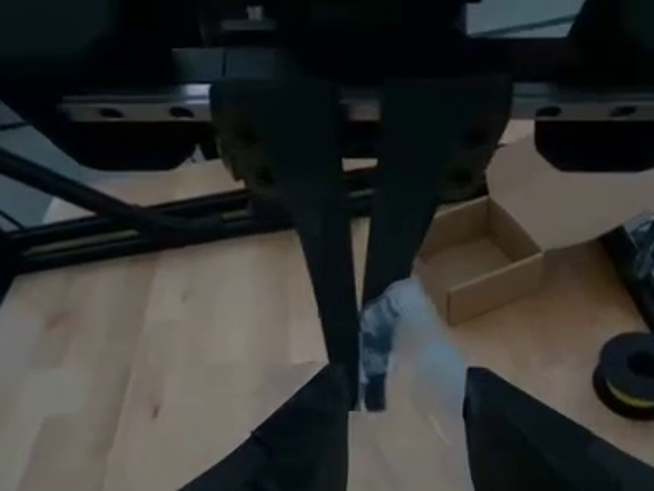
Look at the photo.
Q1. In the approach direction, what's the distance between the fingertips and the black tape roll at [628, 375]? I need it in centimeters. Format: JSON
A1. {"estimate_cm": 29.3}

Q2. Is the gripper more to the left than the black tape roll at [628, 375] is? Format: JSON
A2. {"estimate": true}

